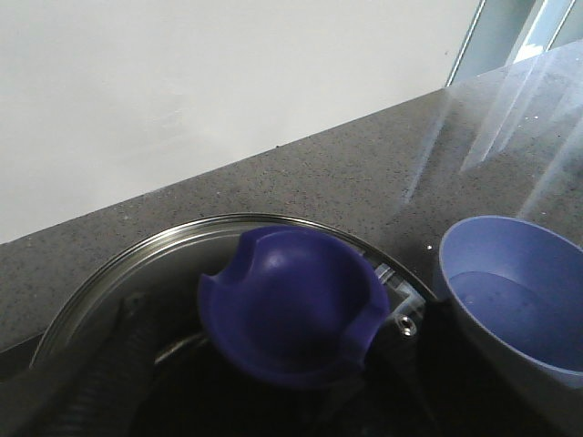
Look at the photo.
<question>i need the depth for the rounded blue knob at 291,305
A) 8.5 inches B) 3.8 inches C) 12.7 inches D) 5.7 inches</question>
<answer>D) 5.7 inches</answer>
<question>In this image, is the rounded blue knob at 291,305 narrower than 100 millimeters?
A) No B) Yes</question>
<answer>B) Yes</answer>
